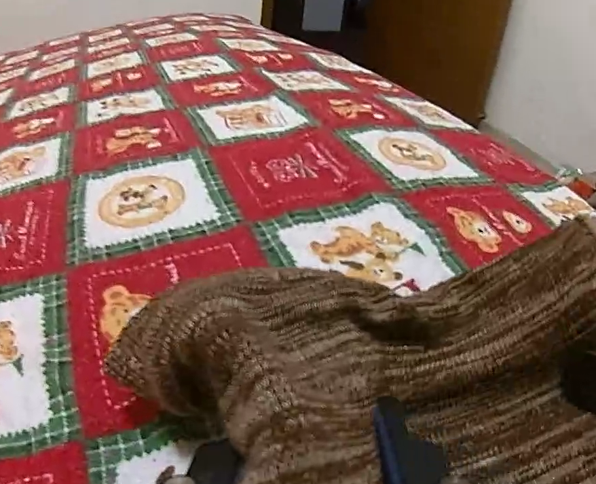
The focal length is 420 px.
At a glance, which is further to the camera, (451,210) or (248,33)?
(248,33)

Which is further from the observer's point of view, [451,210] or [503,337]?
[451,210]

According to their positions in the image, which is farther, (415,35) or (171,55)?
(415,35)

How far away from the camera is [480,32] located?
5.845 feet

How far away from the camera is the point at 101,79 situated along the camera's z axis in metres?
0.461

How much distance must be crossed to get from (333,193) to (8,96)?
0.466 meters

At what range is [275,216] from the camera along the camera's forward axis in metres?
0.240

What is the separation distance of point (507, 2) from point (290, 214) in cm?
205.8

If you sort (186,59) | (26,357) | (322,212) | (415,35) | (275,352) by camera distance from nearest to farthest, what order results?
1. (275,352)
2. (26,357)
3. (322,212)
4. (186,59)
5. (415,35)

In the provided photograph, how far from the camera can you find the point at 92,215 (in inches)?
9.00

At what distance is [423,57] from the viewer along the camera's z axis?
2172 millimetres

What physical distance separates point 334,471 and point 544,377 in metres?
0.097

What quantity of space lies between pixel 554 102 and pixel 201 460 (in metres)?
2.054

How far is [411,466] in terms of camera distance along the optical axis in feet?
0.251

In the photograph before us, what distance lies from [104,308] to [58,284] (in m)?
0.034

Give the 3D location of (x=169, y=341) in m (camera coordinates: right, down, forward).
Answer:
(-0.038, 0.028, 0.115)

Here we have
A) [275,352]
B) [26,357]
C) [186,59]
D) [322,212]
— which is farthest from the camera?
[186,59]

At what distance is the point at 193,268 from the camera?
200mm

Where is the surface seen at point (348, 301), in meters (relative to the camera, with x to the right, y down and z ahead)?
(0.016, 0.019, 0.132)

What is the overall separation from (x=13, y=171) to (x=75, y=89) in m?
0.213

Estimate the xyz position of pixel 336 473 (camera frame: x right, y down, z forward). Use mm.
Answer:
(8, 49, 78)

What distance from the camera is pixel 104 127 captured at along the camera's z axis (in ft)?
1.087

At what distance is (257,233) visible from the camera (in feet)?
0.747
